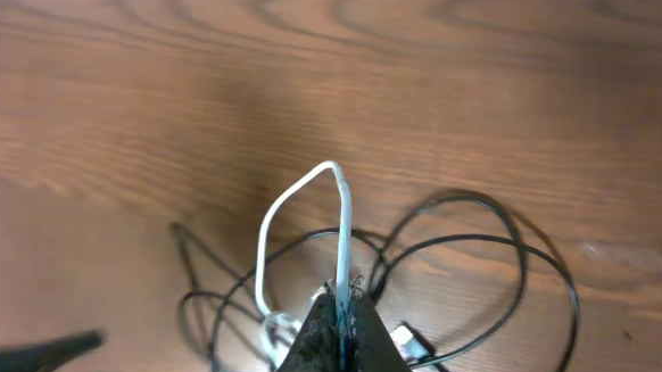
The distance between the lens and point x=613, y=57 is 31.2 cm.
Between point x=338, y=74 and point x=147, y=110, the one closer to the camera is point x=338, y=74.
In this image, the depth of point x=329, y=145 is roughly 37.5 cm.
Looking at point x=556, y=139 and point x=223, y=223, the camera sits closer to point x=556, y=139.
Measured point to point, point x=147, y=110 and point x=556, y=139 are 43.5 cm apart.
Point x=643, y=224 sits 29.5 cm from the camera.
